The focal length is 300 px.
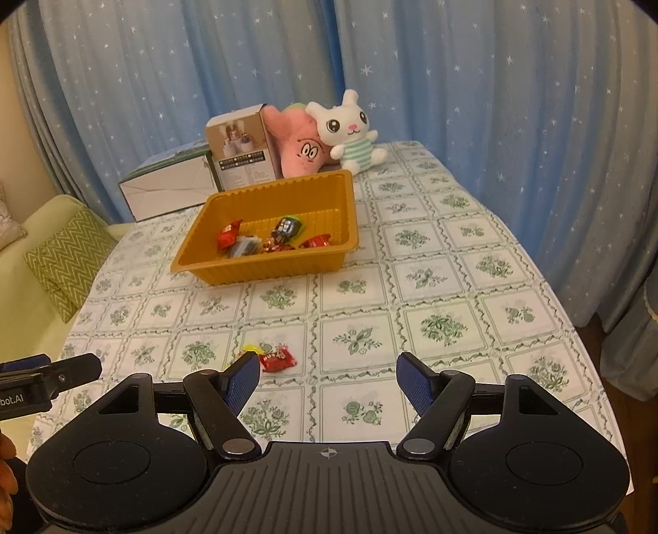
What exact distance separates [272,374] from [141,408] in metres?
0.268

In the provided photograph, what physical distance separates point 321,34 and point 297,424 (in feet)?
2.697

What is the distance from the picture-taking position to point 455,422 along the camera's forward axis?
6.5 cm

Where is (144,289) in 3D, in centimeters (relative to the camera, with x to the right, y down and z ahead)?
(-32.7, 0.9, 47.8)

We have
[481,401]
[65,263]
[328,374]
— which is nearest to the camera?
[481,401]

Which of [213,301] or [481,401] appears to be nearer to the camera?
[481,401]

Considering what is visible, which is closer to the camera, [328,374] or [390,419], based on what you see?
[390,419]

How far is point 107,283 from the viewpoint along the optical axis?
0.515 meters

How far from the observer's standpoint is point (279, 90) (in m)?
0.765

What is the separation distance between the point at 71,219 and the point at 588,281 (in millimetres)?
2187

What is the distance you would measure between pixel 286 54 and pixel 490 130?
0.616m

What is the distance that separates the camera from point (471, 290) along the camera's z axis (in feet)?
1.174

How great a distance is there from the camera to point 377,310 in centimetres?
36.3

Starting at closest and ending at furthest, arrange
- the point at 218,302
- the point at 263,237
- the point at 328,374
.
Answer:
1. the point at 328,374
2. the point at 218,302
3. the point at 263,237

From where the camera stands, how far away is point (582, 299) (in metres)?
0.932

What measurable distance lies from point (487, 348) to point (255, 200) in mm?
442

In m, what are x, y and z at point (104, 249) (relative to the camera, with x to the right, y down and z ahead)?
(-0.990, -0.156, 1.089)

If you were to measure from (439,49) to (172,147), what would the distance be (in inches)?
36.51

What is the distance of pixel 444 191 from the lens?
527mm

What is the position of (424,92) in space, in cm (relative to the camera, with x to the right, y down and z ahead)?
(26.4, -52.7, 69.6)

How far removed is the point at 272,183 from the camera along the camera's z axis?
20.33 inches

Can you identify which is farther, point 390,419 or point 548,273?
point 548,273

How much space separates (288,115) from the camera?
0.603m
